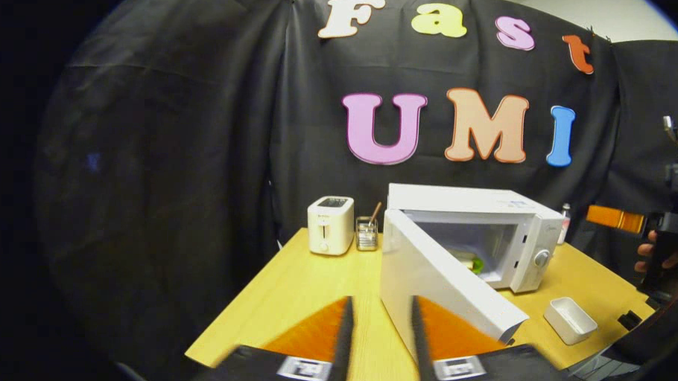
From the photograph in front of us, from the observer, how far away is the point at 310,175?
933mm

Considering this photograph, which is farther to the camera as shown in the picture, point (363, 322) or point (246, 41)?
point (246, 41)

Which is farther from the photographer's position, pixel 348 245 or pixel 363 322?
pixel 348 245

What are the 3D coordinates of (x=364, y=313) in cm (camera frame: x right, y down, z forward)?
(4.3, 29.5, 44.0)

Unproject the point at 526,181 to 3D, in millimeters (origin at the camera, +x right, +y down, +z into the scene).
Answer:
(719, -44, 716)

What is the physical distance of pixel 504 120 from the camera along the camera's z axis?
68.7 cm

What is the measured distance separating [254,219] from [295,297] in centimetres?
46.9

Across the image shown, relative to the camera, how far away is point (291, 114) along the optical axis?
0.89 metres

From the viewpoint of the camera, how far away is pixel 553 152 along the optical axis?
648 millimetres

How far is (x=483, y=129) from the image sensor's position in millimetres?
720

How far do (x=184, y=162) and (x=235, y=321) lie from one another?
0.49 m

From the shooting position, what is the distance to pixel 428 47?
0.72m

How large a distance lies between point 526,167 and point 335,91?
81.3cm

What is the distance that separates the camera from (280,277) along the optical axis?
580mm

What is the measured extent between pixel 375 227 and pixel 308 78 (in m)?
0.69

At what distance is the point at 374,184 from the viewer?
0.88 metres

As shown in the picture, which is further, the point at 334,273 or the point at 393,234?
the point at 334,273
